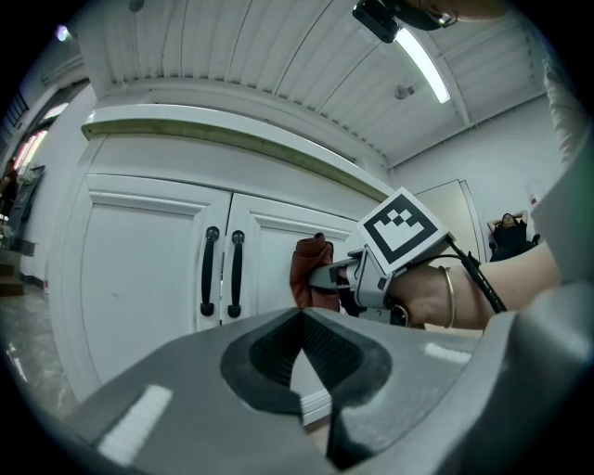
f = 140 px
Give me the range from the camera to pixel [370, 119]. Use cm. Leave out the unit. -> 176.1
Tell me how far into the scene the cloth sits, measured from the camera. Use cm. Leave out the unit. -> 20.6
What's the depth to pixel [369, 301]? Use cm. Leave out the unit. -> 12.3
